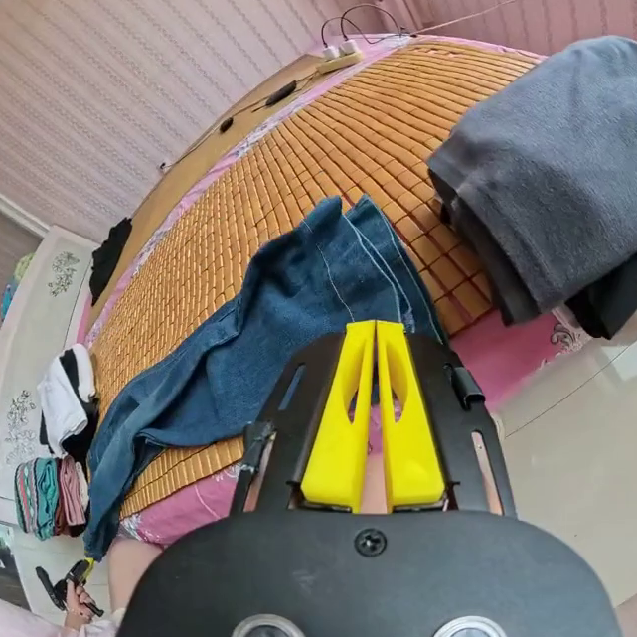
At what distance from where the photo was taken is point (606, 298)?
0.12 meters

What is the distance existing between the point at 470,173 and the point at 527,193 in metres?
0.05

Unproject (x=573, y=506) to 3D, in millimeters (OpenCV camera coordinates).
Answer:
(572, 450, 372)

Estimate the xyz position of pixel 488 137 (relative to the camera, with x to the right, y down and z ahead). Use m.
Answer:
(0.124, -0.143, 0.161)

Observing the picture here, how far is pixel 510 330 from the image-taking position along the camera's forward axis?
0.690 feet

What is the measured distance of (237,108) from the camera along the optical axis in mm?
1301

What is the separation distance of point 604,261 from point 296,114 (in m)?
0.88

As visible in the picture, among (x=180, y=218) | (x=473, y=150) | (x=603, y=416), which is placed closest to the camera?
(x=473, y=150)

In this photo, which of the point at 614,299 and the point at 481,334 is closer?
the point at 614,299

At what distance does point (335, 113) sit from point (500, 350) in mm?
649

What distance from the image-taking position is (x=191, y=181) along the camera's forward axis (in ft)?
3.47

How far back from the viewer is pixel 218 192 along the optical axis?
76.7 centimetres

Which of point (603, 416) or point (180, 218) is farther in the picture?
point (180, 218)

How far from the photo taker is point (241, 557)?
0.04 metres

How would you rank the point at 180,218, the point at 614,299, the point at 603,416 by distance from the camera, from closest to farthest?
the point at 614,299 → the point at 603,416 → the point at 180,218

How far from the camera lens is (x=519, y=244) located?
0.15m

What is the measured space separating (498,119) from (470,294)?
16.3cm

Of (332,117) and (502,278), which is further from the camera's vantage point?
(332,117)

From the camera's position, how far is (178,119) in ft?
4.61

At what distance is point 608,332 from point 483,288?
0.398 feet

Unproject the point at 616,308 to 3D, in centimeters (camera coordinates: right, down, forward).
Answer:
(20.1, -0.8, 11.8)

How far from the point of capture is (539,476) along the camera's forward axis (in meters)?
0.46

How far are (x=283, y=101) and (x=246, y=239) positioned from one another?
0.74 metres
